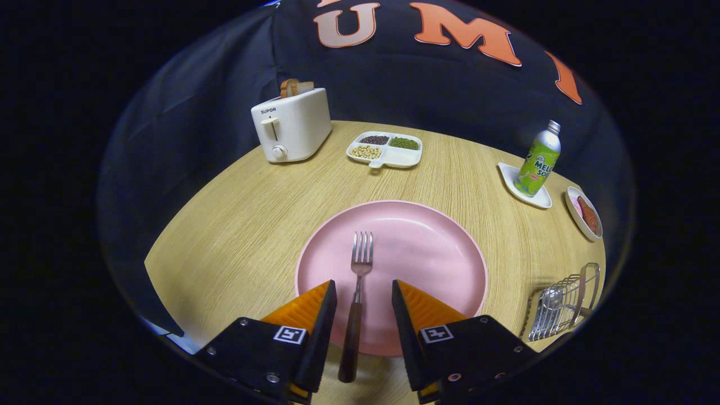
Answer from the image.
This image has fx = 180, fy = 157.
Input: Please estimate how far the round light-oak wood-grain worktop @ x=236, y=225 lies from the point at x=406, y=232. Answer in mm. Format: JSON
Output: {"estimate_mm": 253}
